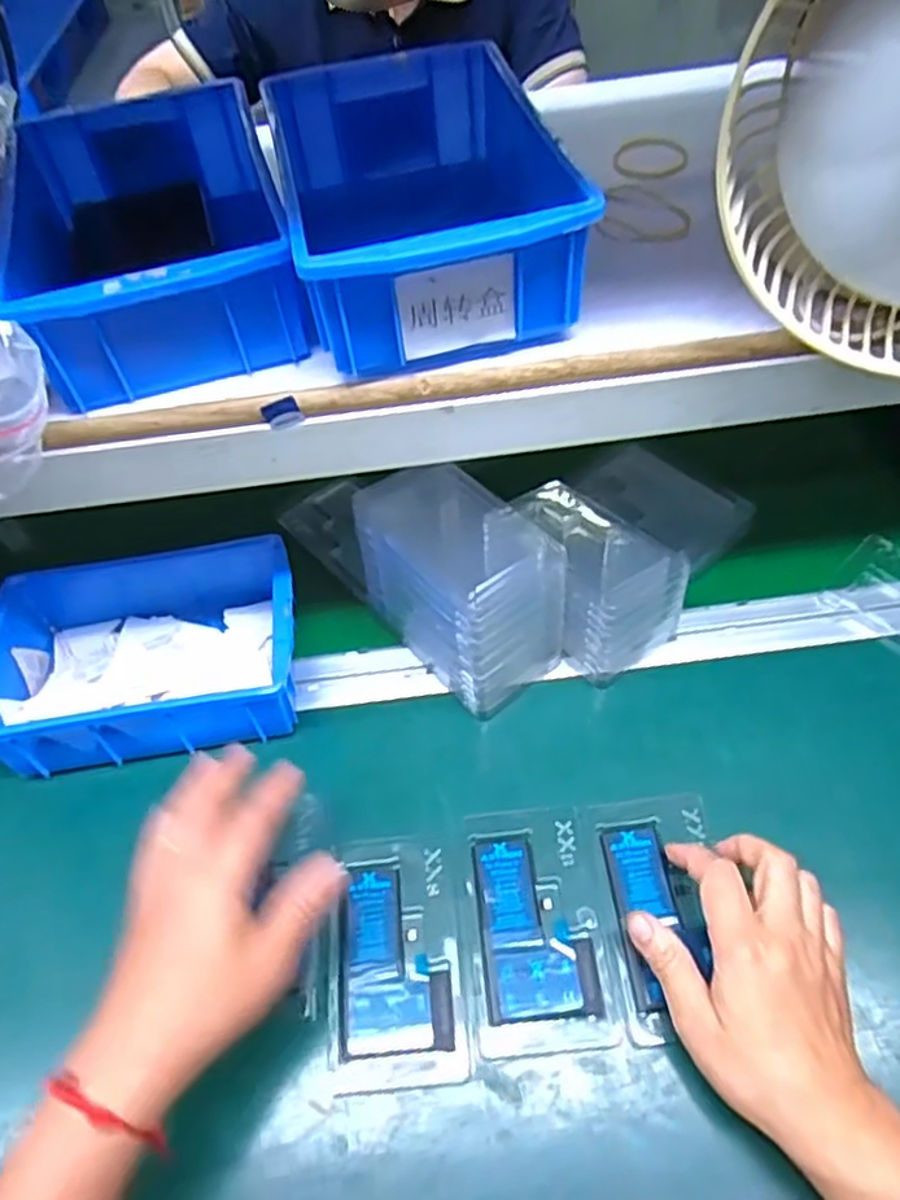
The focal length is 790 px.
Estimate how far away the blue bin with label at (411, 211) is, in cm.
41.8
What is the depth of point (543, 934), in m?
0.44
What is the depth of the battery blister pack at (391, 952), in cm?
43.6
